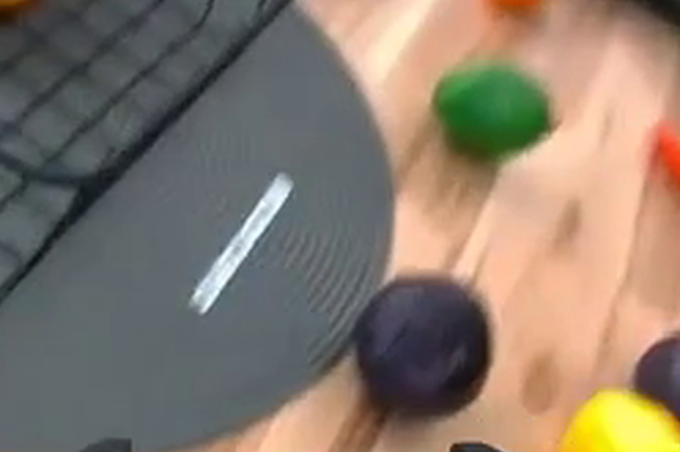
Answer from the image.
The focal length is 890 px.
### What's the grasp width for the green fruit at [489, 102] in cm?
Roughly 6.3 cm.

